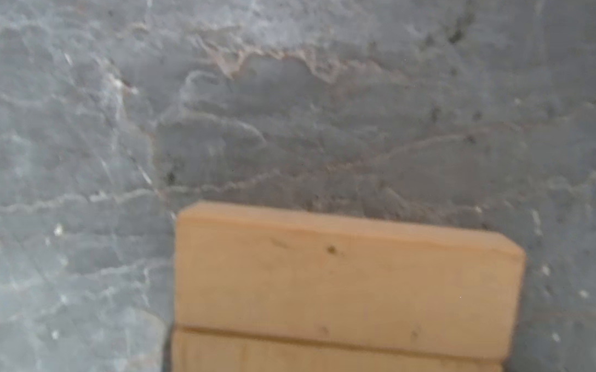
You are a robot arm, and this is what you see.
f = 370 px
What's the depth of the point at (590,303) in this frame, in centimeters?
8.5 cm.
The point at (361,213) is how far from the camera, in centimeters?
9.0 cm.
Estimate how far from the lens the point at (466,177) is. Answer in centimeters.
8.6 cm.
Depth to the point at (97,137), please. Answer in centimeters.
9.7 cm.
